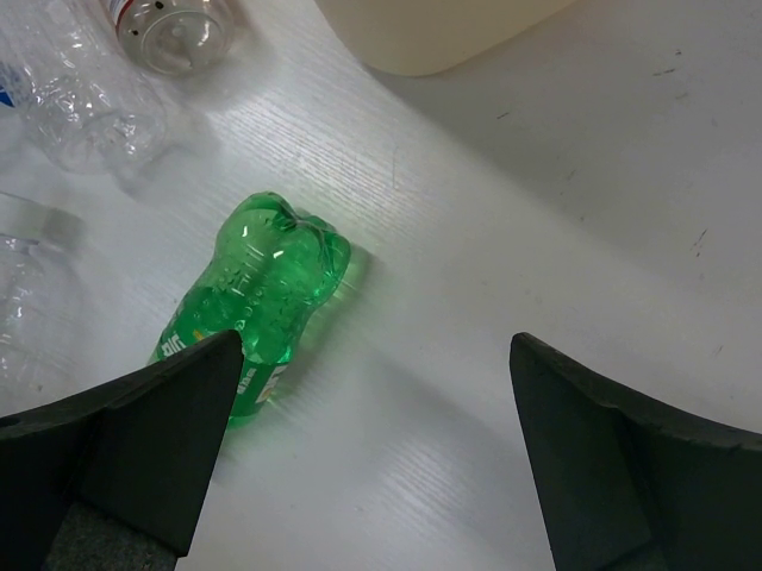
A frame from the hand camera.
the white cap lateral side relative to the gripper: left
tool tip to the green bottle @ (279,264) along axis: 6.1 cm
L/R of the green bottle w.r.t. gripper: left
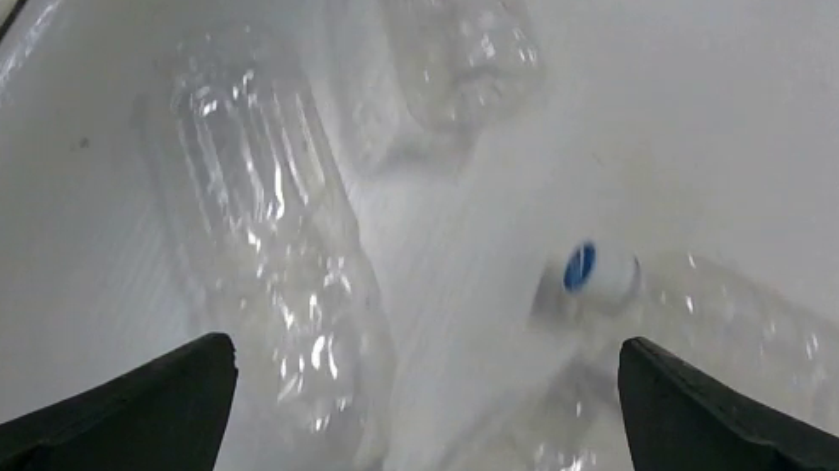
the white cap @ (598,279) lateral side relative to the gripper: right
tool tip to the white cap @ (598,279) along axis: 11.1 cm
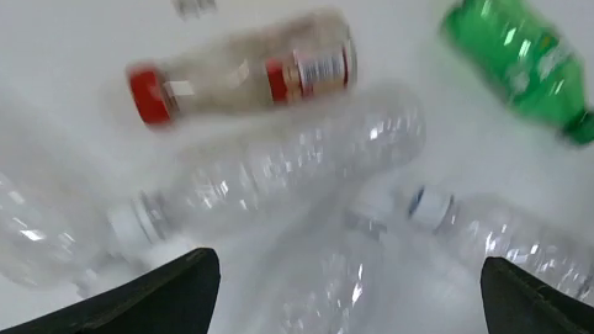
the white cap @ (429,207) lateral side relative to the gripper: right
tool tip to the white cap @ (429,207) along axis: 14.1 cm
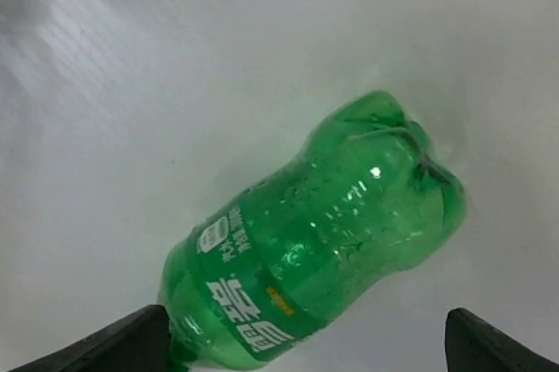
the green bottle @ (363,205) lateral side relative to the gripper: right
tool tip to the green bottle along axis: 4.5 cm
